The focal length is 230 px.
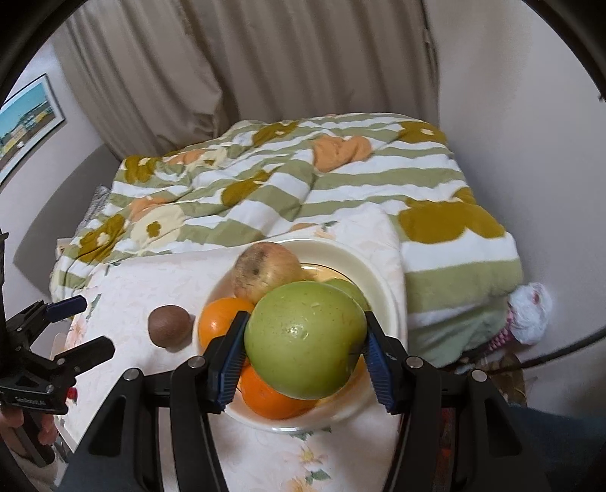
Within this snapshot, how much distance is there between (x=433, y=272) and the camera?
1.171 feet

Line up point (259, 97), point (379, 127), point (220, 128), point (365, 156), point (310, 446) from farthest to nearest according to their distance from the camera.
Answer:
point (220, 128) → point (259, 97) → point (379, 127) → point (365, 156) → point (310, 446)

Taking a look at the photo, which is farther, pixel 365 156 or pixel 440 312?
pixel 365 156

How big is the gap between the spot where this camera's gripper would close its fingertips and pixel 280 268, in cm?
8.2

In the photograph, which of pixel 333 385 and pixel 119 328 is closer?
pixel 333 385

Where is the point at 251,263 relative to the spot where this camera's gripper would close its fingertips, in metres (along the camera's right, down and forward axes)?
(-0.050, -0.032, 0.084)

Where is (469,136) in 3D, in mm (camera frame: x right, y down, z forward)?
(655, -482, 648)

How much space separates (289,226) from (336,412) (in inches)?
19.18

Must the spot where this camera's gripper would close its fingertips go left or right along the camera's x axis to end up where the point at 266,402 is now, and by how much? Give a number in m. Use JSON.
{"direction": "left", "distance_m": 0.030}

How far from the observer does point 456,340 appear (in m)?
0.42

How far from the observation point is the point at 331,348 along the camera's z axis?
0.274 feet

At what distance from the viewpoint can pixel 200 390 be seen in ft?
0.21

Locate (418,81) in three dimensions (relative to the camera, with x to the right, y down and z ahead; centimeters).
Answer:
(60.0, -92.4, 83.8)

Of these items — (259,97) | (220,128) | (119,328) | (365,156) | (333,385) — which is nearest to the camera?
(333,385)

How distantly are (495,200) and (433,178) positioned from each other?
28.9 cm

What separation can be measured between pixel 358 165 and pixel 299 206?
0.823 ft

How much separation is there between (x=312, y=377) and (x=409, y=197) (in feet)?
1.83

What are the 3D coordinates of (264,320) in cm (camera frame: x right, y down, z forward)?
(-1.6, 2.5, 9.2)

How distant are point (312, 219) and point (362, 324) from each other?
0.50 metres

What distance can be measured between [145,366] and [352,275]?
0.30 m

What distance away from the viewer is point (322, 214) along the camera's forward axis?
0.59 metres

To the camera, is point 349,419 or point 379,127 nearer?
point 349,419

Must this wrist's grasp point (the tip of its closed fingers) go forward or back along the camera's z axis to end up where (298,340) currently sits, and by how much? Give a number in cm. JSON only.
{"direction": "back", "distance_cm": 4.6}

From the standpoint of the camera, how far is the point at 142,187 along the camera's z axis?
0.91m

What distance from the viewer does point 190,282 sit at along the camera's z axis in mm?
309

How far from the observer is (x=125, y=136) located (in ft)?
3.59

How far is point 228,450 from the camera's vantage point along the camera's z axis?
164mm
